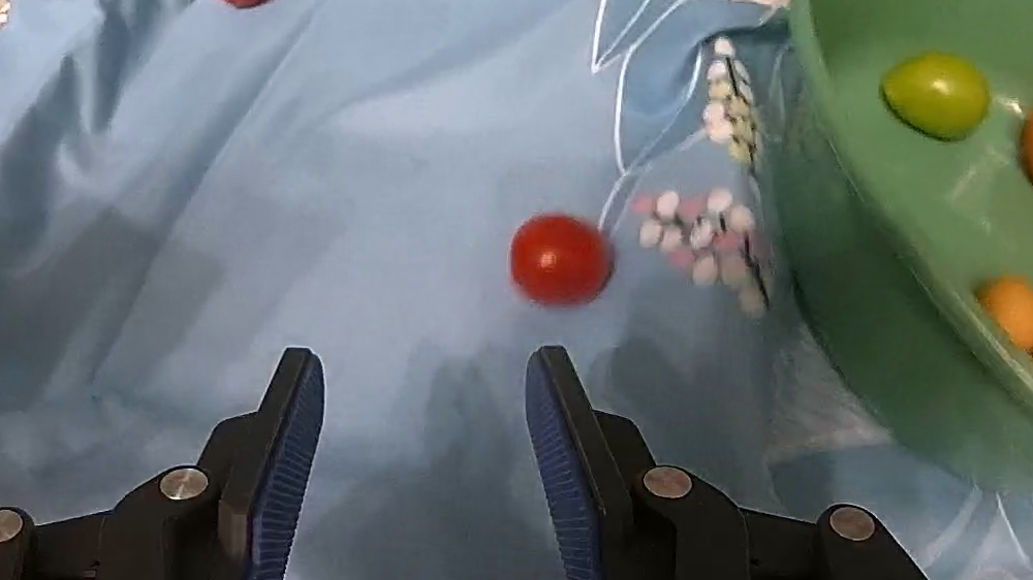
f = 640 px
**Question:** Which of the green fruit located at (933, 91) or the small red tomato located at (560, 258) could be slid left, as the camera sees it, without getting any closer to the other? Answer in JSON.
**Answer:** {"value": "the small red tomato"}

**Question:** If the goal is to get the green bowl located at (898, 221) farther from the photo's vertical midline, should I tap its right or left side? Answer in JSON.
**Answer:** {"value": "left"}

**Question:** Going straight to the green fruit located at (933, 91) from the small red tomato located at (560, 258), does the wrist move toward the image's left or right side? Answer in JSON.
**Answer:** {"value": "right"}

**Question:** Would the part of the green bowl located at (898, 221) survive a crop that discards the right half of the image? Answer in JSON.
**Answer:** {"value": "no"}

